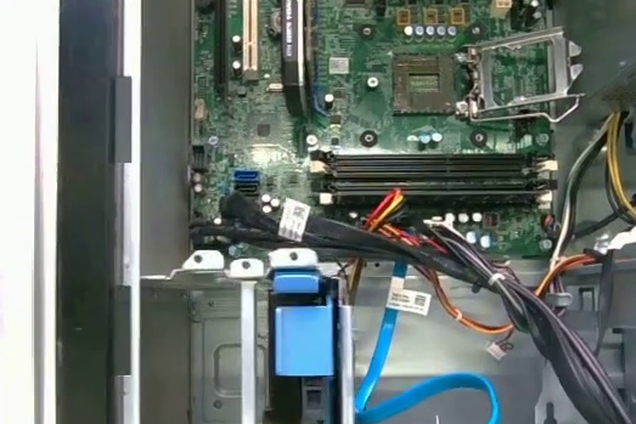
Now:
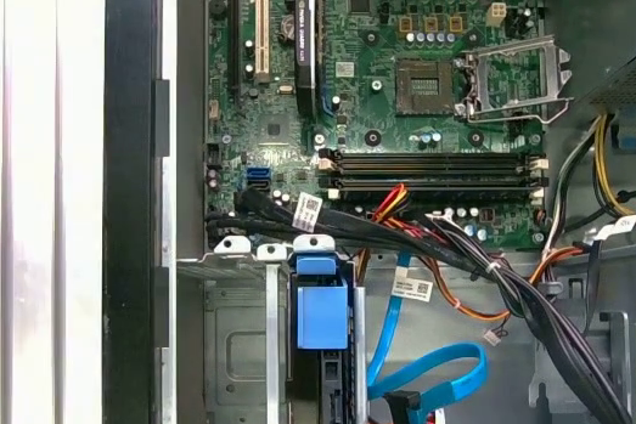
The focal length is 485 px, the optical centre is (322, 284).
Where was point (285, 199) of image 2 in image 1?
[274, 205]
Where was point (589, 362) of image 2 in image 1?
[601, 384]
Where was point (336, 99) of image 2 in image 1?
[329, 97]
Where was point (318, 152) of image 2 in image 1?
[310, 154]
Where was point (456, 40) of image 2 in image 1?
[458, 33]
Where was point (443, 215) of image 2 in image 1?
[443, 221]
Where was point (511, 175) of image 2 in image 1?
[517, 177]
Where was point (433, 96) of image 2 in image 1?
[433, 93]
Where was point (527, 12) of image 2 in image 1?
[534, 3]
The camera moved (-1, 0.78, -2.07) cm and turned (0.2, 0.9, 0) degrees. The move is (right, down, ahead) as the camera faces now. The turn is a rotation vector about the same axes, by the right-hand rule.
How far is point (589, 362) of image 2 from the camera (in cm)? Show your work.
In image 1: (601, 384)
Lens distortion: small
Without the rotation = (601, 384) rotated by (-0.2, -0.9, 0) degrees = (591, 385)
Shift in y = 385 - 362 = 23 px
Pixels from centre = 385 - 284 = 101 px
Depth = (focal length × move down - pixels from centre × move ahead) / shift = (485 × 0.78 - 101 × (-2.07)) / 23 = (378.3 - (-209.07)) / 23 = 587.37 / 23 = 25.5 cm
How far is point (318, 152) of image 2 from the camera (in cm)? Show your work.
In image 1: (310, 154)
Lens distortion: small
Without the rotation = (310, 154) rotated by (-0.2, -0.9, 0) degrees = (302, 156)
Shift in x = 302 - 318 = -16 px
Pixels from centre = 302 - 322 = -20 px
Depth = (focal length × move right - pixels from centre × move ahead) / shift = (485 × (-1) - (-20) × (-2.07)) / (-16) = (-485 - 41.4) / (-16) = -526.4 / (-16) = 32.9 cm
